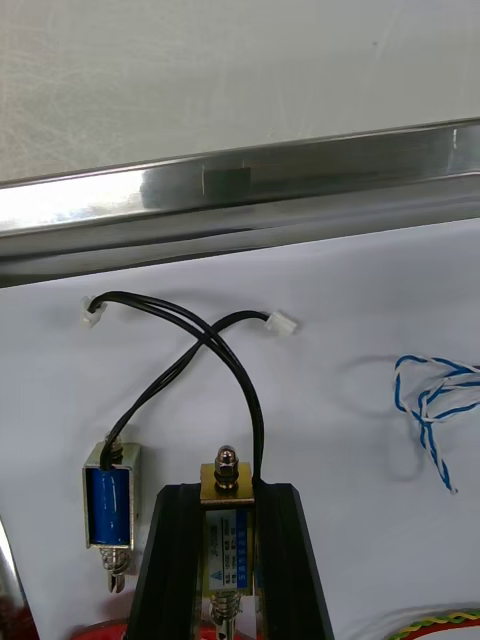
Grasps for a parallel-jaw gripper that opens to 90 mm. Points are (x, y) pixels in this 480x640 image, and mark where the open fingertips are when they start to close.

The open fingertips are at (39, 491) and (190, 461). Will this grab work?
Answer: Yes

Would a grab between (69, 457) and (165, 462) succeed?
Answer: Yes

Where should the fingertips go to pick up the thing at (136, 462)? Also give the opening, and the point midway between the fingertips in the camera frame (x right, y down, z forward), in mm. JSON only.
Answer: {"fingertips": [[56, 486], [175, 497]], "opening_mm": 39, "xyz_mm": [-38, 60, 129]}

